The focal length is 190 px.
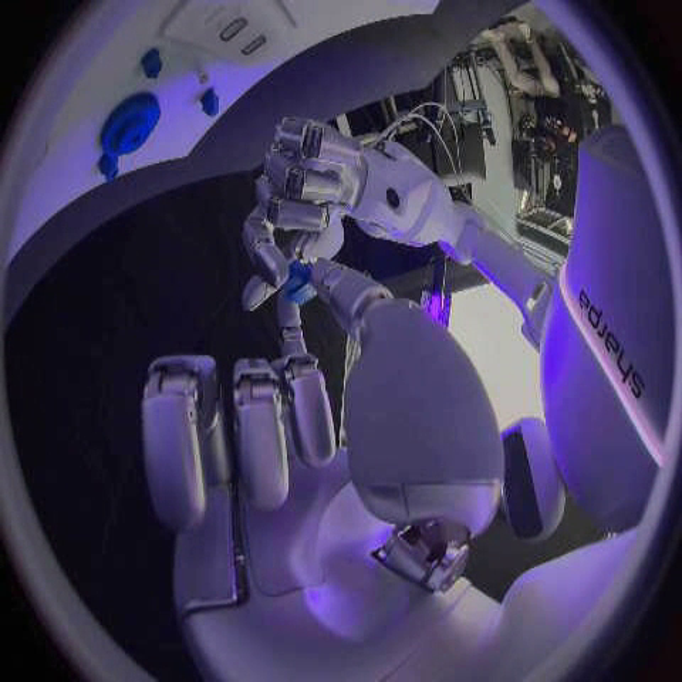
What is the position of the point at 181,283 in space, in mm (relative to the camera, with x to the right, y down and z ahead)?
(-610, -182, 600)

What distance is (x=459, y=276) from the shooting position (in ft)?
6.781

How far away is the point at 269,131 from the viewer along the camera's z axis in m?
0.319

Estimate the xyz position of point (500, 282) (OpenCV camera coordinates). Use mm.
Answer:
(381, -109, 339)

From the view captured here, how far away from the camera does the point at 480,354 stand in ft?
5.956

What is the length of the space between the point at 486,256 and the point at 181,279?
0.986 meters

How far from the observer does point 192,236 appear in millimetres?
653

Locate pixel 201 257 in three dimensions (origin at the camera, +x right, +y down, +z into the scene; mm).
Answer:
(-595, -294, 696)

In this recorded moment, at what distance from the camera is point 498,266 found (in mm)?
327

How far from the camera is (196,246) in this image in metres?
0.674

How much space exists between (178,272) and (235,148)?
1.677 feet

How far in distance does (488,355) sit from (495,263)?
2014 millimetres

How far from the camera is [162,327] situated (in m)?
0.518

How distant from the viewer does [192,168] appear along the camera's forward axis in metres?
0.251

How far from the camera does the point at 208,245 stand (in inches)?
28.95
